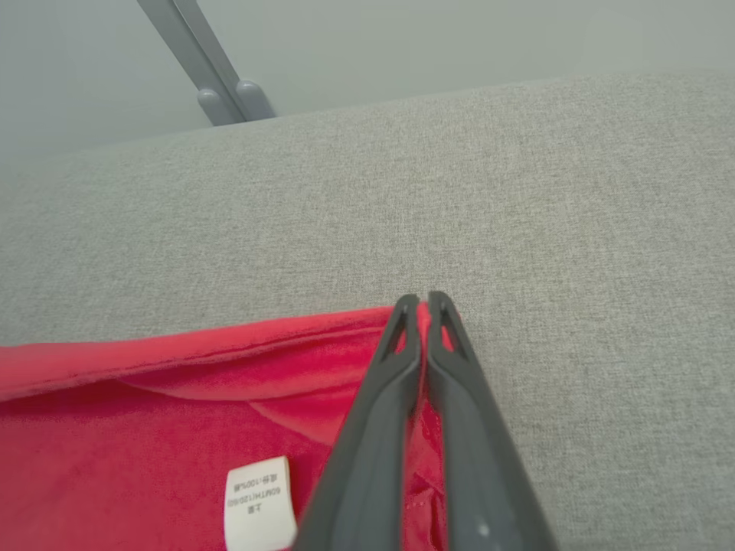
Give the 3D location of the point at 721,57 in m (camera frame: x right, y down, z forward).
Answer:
(0.530, -0.329, 0.493)

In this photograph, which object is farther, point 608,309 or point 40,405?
point 40,405

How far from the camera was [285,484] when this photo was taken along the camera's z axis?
14.4 cm

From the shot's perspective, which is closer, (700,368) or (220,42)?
(700,368)

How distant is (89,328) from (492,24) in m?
0.572

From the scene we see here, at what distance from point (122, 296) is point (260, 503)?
153 mm

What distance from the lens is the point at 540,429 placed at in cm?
14.5

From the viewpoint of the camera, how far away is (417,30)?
520 mm

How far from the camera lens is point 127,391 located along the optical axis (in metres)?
0.193

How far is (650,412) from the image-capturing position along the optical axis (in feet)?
0.455

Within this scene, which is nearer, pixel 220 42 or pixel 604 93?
pixel 604 93

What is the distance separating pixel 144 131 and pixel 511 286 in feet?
2.432

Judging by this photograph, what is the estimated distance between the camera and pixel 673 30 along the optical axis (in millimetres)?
477

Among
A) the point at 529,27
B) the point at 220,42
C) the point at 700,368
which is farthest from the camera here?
the point at 220,42

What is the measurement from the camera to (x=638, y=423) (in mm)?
138

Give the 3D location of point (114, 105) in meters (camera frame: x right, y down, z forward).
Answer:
(-0.421, -0.284, 0.666)

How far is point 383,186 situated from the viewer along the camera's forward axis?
0.771ft

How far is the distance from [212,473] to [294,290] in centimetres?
8.9

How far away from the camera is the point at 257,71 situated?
596 millimetres

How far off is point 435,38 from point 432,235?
0.456m

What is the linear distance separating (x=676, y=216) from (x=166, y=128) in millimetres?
755

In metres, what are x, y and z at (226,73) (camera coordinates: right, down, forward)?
(-0.216, -0.312, 0.604)

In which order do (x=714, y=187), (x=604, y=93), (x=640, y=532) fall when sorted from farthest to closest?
(x=604, y=93)
(x=714, y=187)
(x=640, y=532)
